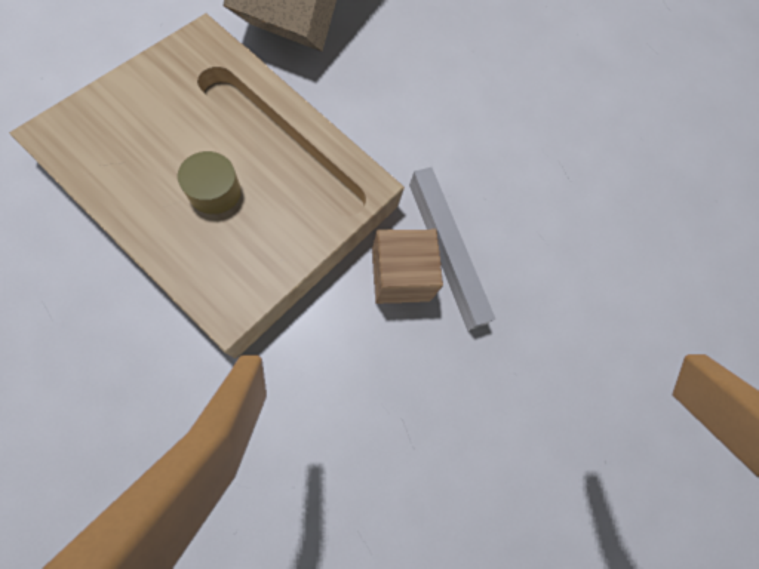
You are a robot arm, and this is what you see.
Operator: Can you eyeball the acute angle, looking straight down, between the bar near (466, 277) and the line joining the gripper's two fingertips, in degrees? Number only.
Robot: 71
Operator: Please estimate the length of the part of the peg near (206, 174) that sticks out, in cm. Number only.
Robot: 1.2
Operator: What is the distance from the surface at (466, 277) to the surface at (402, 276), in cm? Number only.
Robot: 3.2
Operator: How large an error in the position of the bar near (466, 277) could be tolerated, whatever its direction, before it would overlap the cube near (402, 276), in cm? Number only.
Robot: 0.5
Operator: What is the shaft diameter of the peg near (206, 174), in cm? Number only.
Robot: 2.1
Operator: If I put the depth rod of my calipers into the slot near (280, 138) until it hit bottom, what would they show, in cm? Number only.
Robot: 0.9
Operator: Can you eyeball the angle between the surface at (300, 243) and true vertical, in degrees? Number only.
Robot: 90
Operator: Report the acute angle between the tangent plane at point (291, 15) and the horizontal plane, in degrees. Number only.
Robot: 38
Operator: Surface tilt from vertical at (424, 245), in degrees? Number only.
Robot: 90
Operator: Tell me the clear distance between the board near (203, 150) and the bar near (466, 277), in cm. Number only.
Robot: 0.9
